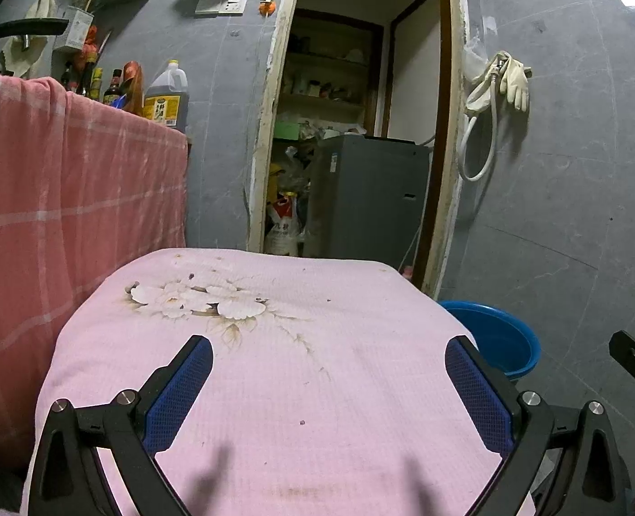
- Figure out whether the point at (350, 119) or the pink cloth at pixel (280, 383) is nearer the camera.
- the pink cloth at pixel (280, 383)
- I need to know which of the point at (520, 118) and the point at (327, 40) is farther from the camera.
- the point at (327, 40)
- How far does the camera sit from the point at (521, 335) in centimetres?
- 44.3 centimetres
- Looking at this photo, is the point at (292, 381) or the point at (258, 70) farther from where the picture was taken?
- the point at (258, 70)
- From the camera, how far is the point at (458, 429) in centimetres?
- 15.3 centimetres
- how far between the pink cloth at pixel (280, 383) and the point at (350, 119)
(in centimetres)
- 223.1 centimetres
